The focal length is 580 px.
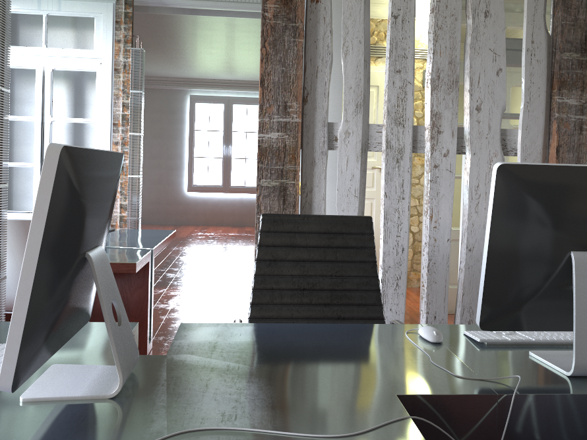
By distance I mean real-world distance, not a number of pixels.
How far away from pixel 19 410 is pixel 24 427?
0.26 feet

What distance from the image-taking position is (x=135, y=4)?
18.7 feet

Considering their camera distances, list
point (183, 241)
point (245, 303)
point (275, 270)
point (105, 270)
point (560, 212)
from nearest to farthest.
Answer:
point (105, 270) < point (560, 212) < point (275, 270) < point (245, 303) < point (183, 241)

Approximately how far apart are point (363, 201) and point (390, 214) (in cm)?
13

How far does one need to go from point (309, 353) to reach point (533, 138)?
1.62m

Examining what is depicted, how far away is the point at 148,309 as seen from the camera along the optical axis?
3.66m

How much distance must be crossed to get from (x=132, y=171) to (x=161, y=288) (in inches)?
46.2

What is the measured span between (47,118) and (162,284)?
1939 millimetres

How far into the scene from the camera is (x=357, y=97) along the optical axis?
8.04 feet

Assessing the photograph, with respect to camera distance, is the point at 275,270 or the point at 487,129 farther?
the point at 487,129

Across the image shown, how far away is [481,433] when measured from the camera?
1231mm

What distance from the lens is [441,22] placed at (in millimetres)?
2449

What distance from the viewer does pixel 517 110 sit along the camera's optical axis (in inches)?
268

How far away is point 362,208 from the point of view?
8.21ft

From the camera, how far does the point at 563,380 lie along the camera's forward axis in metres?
1.32

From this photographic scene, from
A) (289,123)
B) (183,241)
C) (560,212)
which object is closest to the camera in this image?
(560,212)

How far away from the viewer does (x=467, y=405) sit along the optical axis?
4.02ft

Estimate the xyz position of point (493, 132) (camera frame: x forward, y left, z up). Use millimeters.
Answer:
(2509, -868, 381)

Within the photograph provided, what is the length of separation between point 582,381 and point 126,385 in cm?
99

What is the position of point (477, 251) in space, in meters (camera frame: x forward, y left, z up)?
(2.55, -0.80, -0.14)

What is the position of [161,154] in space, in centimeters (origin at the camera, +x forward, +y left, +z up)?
(1196, 270, 136)

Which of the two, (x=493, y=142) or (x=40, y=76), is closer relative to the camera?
(x=493, y=142)

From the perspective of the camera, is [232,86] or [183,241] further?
[232,86]
